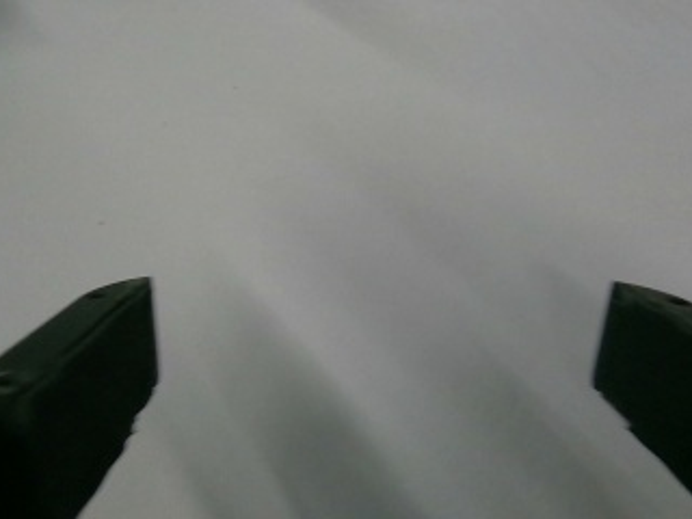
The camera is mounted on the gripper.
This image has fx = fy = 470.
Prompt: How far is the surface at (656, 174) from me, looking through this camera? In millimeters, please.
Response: approx. 145 mm

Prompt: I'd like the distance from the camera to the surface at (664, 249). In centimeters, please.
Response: approx. 13.2 cm

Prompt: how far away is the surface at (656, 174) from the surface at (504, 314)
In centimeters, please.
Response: approx. 6.7 cm

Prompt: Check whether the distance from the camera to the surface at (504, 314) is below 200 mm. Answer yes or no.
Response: yes

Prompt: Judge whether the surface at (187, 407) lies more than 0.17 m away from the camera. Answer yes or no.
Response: no

